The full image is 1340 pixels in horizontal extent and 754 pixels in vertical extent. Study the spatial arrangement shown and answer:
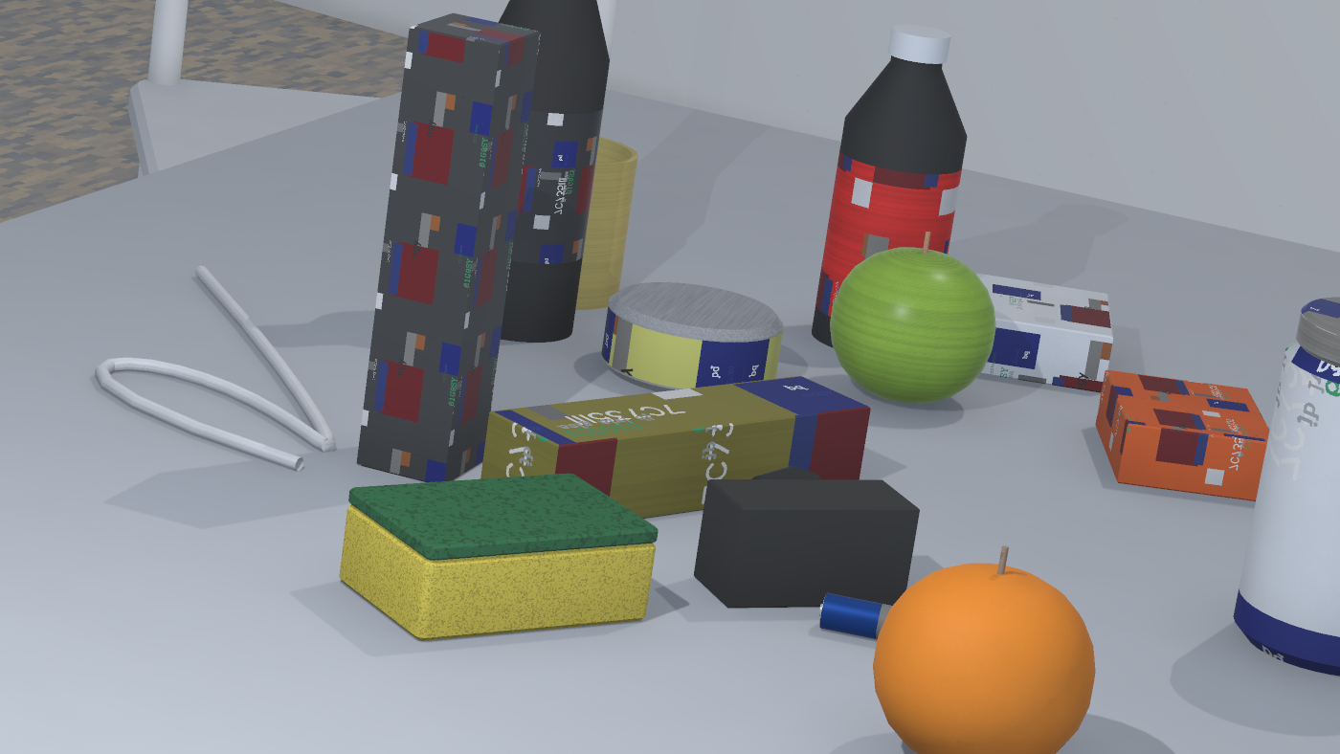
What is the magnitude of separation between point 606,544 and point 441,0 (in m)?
4.416

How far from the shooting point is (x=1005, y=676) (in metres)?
1.276

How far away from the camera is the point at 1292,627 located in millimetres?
1468

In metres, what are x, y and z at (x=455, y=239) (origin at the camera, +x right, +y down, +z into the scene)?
(-0.090, -0.057, 1.515)

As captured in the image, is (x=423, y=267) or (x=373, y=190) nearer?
(x=423, y=267)

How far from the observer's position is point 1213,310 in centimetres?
202.4

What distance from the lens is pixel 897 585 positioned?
1475 mm

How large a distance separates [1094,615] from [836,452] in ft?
0.523

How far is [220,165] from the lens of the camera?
2.026 m

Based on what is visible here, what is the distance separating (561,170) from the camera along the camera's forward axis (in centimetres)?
175.0

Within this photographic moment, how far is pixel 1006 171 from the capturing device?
523.8 cm

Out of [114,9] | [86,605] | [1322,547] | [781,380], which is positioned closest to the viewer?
[86,605]

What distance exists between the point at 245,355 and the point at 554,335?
0.554 feet

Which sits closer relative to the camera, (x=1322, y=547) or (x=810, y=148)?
(x=1322, y=547)

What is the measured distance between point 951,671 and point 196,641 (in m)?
0.279

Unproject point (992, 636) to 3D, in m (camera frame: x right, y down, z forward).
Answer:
(0.113, 0.091, 1.279)

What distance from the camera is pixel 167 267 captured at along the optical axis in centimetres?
181.1
